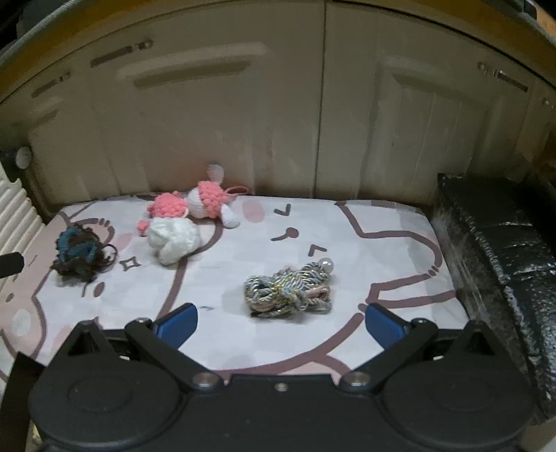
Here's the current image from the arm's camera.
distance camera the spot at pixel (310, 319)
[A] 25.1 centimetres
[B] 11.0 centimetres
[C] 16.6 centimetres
A
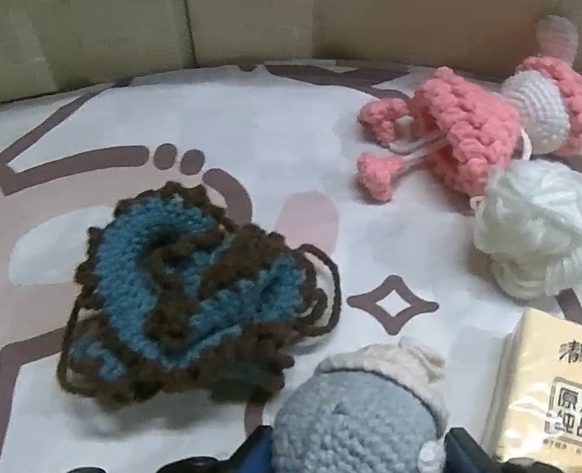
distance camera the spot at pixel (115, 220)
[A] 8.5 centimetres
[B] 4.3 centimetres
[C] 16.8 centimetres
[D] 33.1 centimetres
C
